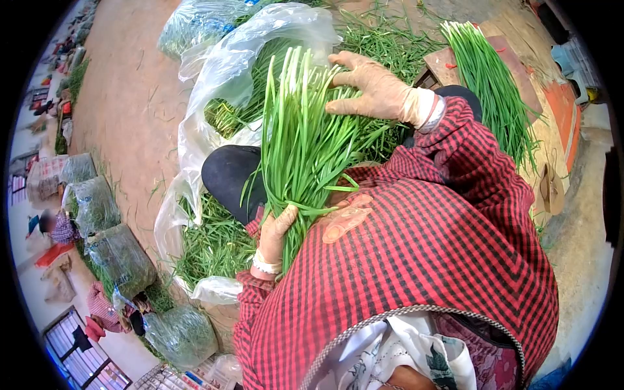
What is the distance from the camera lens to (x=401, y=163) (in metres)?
0.401

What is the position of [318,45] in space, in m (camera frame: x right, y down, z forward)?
(0.013, -0.459, 0.474)

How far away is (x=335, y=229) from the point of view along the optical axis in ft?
0.818

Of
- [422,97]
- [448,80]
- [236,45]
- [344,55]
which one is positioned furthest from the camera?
[236,45]

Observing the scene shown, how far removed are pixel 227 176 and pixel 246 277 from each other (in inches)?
8.13

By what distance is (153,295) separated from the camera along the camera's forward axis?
1.225 m

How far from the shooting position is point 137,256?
1.029 meters

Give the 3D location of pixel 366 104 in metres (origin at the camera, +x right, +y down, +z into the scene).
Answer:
(0.068, -0.122, 0.236)

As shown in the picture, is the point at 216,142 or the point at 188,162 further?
the point at 216,142

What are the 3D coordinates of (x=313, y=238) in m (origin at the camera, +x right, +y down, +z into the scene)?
(-0.002, 0.057, 0.277)

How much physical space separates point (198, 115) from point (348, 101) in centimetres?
58.4

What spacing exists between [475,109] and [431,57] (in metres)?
0.213

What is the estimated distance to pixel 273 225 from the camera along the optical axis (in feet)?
0.962

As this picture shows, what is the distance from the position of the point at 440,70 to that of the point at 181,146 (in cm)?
69.6

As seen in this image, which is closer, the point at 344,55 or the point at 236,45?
the point at 344,55

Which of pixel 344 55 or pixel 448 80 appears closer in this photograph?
pixel 344 55

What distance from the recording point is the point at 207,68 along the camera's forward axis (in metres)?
0.417

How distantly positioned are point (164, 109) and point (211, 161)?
2.991 feet

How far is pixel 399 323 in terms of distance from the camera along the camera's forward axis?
0.395 feet

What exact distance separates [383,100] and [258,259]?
0.311 meters

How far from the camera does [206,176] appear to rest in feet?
1.296

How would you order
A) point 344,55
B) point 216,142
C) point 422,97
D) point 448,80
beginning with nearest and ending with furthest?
point 422,97, point 344,55, point 448,80, point 216,142

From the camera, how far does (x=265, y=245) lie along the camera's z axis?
0.303 m
